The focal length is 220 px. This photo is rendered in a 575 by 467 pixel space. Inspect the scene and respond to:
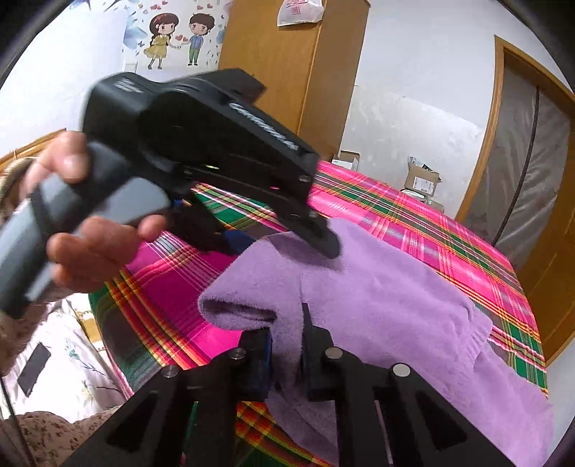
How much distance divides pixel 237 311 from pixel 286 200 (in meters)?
0.063

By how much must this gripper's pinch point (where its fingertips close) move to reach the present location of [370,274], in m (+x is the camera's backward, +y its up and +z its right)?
(-0.058, 0.017, 0.075)

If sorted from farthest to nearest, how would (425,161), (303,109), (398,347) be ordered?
1. (425,161)
2. (303,109)
3. (398,347)

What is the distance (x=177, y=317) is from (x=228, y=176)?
0.125 meters

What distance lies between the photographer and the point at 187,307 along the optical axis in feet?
0.572

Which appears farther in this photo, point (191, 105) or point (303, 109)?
point (303, 109)

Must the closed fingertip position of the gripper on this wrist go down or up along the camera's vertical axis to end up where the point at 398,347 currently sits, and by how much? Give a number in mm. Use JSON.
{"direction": "down", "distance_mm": 30}

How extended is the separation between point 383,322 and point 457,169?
1.444m

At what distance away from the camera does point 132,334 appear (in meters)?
0.140

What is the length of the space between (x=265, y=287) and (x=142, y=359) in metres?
0.115

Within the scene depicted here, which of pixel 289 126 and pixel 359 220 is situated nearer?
pixel 359 220

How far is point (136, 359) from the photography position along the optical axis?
0.409 feet

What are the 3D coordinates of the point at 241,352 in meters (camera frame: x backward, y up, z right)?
(-0.081, -0.041, -0.017)

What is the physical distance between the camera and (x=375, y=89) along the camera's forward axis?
1.114 meters

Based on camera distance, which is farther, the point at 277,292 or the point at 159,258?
the point at 159,258

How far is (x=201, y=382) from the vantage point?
6.8 centimetres

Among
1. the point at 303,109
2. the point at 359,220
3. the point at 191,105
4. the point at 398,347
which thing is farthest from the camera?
the point at 303,109

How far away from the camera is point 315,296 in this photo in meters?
0.150

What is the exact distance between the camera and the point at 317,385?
6.8 cm

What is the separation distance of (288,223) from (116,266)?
110 millimetres

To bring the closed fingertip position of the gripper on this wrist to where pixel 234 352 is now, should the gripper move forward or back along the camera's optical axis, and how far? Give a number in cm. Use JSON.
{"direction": "back", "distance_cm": 4.8}

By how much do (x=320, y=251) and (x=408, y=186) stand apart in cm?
130.7

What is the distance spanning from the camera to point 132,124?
0.071m

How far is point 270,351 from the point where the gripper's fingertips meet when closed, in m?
0.041

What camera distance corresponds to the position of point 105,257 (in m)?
0.088

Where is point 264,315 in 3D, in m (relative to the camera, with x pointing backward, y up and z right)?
(-0.106, -0.031, -0.010)

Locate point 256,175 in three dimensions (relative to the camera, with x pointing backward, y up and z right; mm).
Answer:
(-106, 39, -15)
